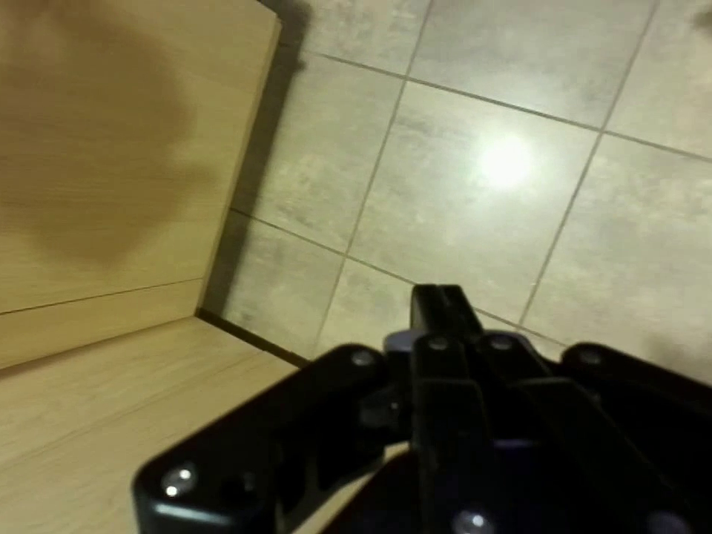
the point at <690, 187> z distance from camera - 34.2 in.
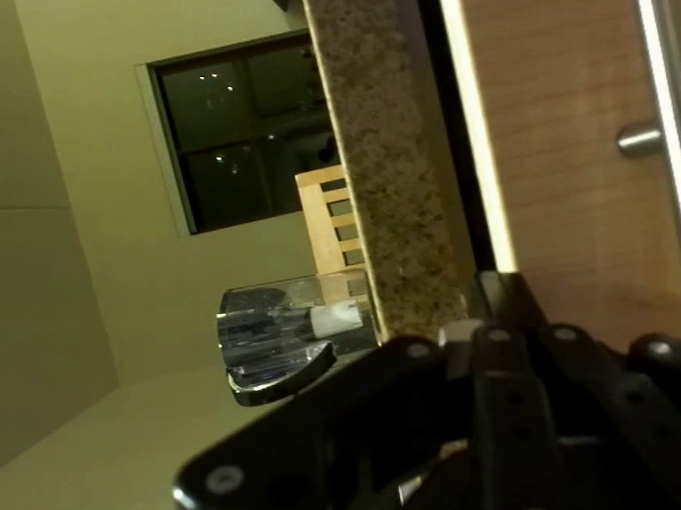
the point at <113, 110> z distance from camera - 163.8 in.
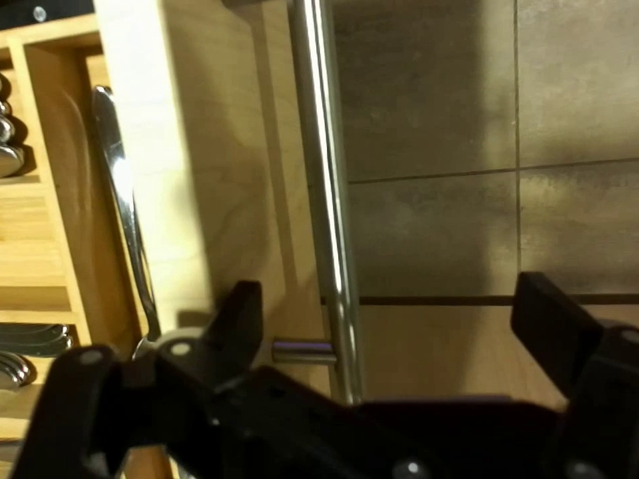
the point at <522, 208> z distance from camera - 35.4 in.
